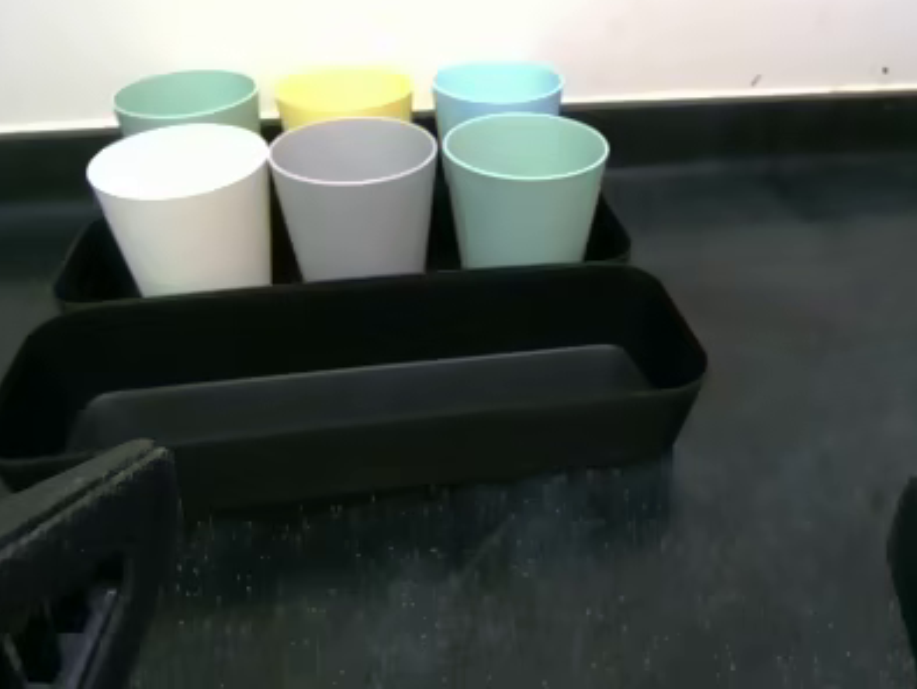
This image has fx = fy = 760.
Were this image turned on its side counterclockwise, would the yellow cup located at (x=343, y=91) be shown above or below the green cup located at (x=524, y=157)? Below.
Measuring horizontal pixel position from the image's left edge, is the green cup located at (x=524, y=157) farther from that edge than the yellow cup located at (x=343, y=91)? Yes.
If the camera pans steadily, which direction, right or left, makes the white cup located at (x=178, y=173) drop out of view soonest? Right.
